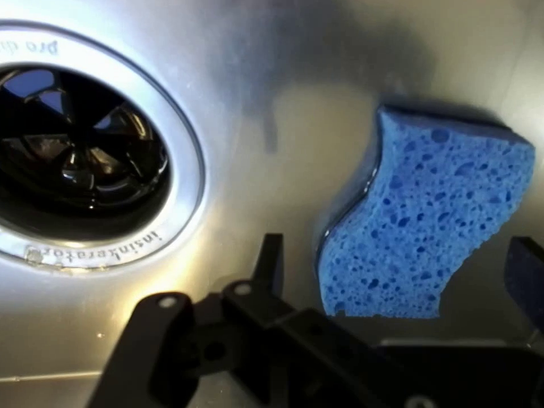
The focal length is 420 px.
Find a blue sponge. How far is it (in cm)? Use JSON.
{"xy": [421, 210], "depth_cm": 18.8}
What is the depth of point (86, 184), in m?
0.214
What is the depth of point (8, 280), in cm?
20.6
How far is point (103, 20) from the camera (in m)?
0.147
